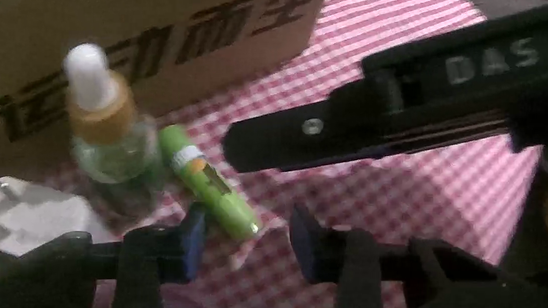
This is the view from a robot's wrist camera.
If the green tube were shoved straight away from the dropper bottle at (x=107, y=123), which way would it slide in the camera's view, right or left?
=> Right.
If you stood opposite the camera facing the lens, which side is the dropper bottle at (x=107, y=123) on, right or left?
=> Right.
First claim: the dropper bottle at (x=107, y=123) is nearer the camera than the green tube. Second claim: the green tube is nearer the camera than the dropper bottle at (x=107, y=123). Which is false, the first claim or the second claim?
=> The second claim.
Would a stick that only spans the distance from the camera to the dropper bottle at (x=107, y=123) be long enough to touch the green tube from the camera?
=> No.
